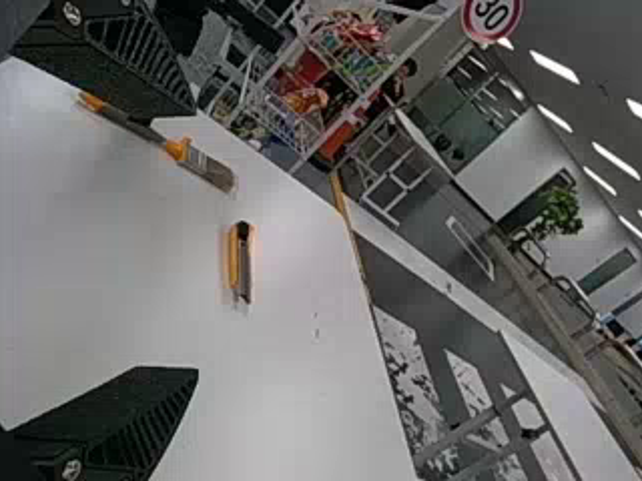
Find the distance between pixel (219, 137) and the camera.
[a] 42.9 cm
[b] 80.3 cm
b

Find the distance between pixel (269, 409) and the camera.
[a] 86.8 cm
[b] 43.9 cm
b

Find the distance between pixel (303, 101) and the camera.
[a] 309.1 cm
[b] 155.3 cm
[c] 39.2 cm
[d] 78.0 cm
b

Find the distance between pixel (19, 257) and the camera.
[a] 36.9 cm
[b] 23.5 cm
a

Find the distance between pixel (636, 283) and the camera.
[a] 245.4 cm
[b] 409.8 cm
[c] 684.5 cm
c

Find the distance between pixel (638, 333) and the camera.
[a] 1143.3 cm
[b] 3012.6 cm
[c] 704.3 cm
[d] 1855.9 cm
c

